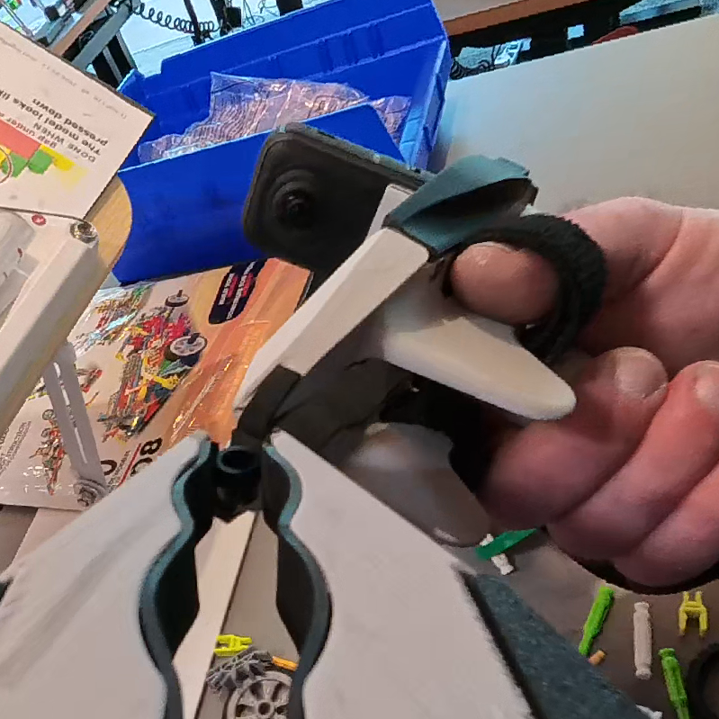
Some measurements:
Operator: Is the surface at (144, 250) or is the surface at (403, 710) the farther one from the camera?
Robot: the surface at (144, 250)
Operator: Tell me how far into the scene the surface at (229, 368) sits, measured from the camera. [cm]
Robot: ~49.0 cm
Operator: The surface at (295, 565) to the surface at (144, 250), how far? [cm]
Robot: ~57.7 cm
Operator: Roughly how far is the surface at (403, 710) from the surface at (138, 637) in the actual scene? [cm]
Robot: ~3.1 cm
